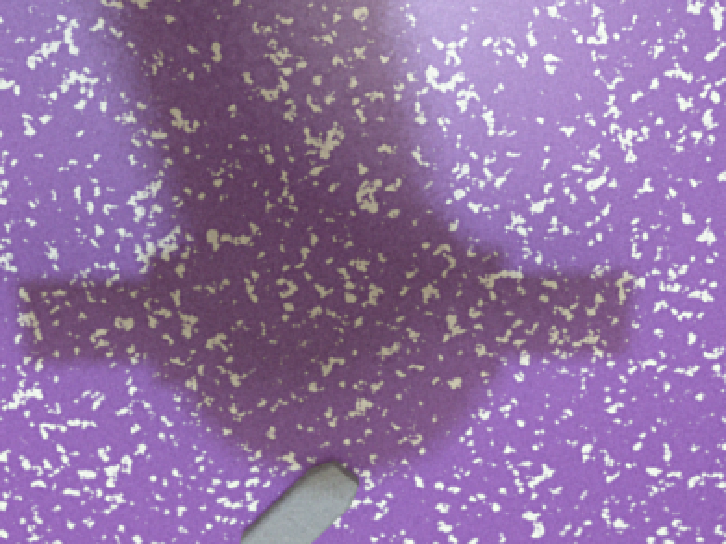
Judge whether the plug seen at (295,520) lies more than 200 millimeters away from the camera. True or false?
true
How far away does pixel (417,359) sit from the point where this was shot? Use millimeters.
It's roughly 267 millimeters from the lens.
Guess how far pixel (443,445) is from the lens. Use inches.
11 inches from the camera.
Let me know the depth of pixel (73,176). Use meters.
0.25 meters or so.
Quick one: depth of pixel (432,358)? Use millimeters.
The camera is 266 millimeters from pixel (432,358).
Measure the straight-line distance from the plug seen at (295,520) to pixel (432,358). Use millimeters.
I get 54 millimeters.
